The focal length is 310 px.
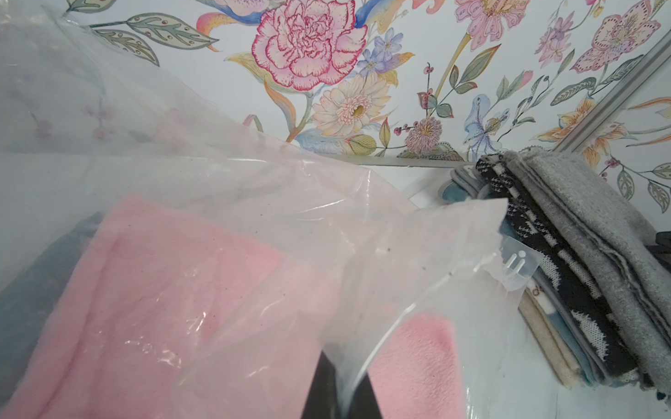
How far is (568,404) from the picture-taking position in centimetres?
38.1

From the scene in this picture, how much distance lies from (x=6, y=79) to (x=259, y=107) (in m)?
0.267

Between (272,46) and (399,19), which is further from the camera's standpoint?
(399,19)

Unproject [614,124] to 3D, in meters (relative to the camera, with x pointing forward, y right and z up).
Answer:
(0.724, 0.684, 0.196)

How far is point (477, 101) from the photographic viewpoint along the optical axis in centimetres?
60.1

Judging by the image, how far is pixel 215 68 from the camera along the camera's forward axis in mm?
392

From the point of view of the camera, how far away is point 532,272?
416 millimetres

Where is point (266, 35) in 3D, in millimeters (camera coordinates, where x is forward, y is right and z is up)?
(384, -88, 208)

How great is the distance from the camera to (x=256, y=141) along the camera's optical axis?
0.481 metres

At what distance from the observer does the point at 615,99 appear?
70.4cm

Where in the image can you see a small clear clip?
(517, 262)

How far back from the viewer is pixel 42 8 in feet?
0.977

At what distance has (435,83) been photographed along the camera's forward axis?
53.3cm

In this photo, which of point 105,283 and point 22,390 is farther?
point 105,283

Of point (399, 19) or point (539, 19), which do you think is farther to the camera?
point (539, 19)

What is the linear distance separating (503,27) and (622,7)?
0.260 meters

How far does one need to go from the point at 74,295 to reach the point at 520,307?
1.651 feet

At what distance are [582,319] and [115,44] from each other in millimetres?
615
